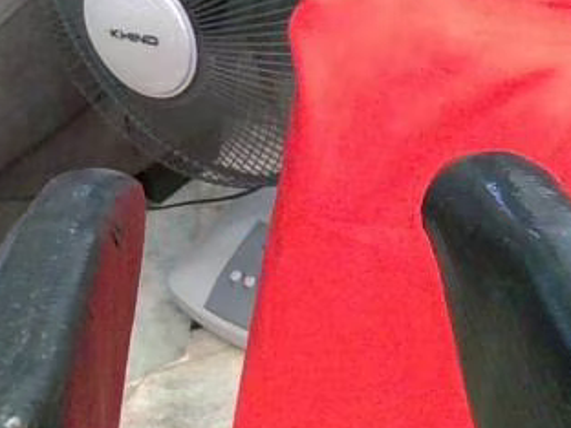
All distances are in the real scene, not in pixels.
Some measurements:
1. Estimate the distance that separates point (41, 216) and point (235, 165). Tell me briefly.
As the crow flies, point (41, 216) to point (235, 165) is 48.5 cm.
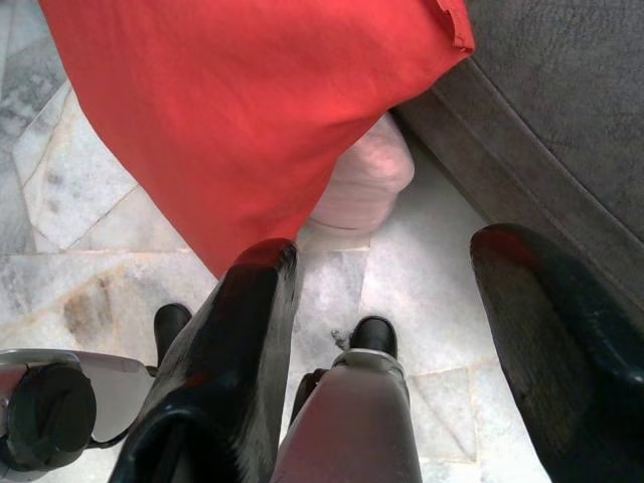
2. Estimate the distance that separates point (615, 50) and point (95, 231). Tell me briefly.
As the crow flies, point (615, 50) to point (95, 231) is 74.4 cm.
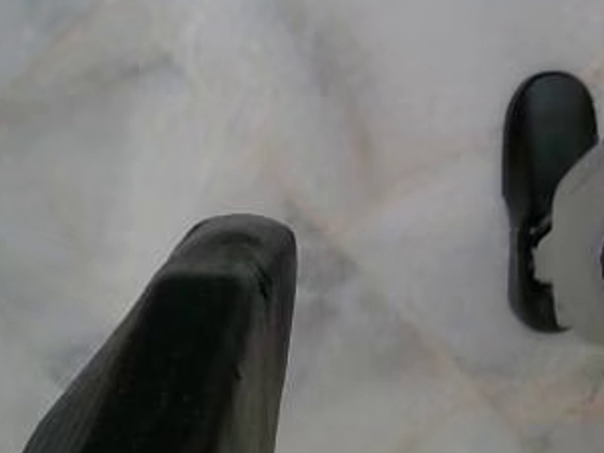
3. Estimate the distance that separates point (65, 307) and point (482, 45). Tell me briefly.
As the crow flies, point (65, 307) to point (482, 45) is 38.2 cm.
